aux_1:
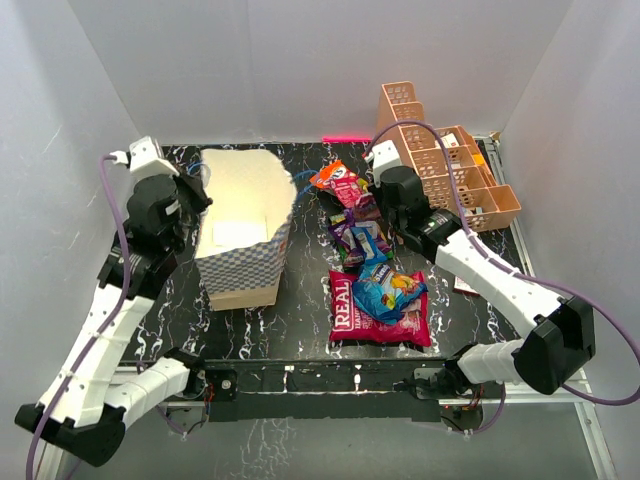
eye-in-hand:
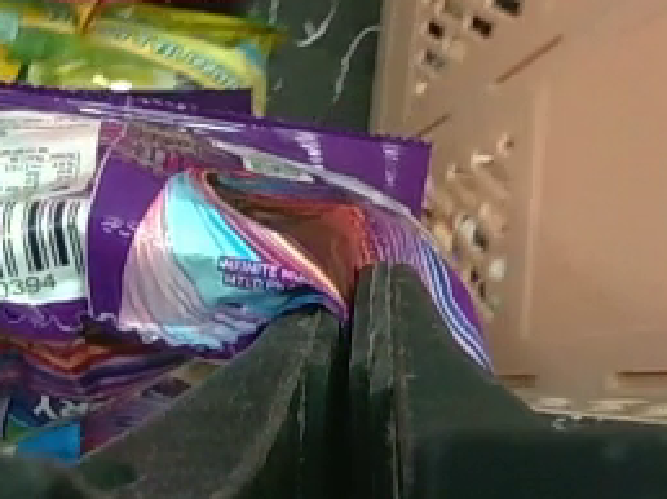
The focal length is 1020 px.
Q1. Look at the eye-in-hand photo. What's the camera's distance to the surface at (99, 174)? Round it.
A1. 0.14 m

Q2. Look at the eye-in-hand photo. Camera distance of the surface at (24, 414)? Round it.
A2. 0.14 m

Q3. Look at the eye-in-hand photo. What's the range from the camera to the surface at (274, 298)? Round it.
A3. 0.12 m

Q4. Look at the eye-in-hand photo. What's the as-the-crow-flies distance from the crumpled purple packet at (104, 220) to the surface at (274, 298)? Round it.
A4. 0.03 m

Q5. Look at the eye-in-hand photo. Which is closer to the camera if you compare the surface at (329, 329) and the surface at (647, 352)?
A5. The surface at (329, 329)

